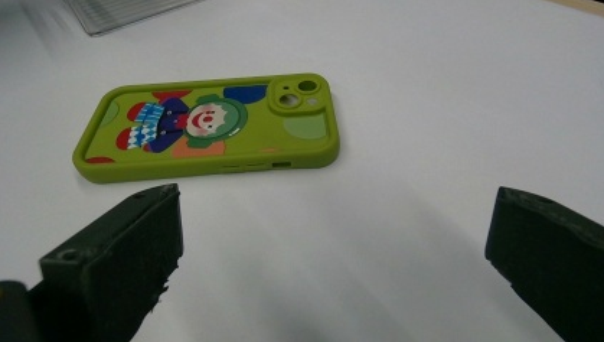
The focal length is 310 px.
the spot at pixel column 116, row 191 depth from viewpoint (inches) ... 7.0
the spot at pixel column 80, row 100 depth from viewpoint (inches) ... 9.1
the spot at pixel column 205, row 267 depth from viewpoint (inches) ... 5.8
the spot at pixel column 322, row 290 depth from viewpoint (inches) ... 5.5
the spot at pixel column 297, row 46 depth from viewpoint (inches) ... 10.4
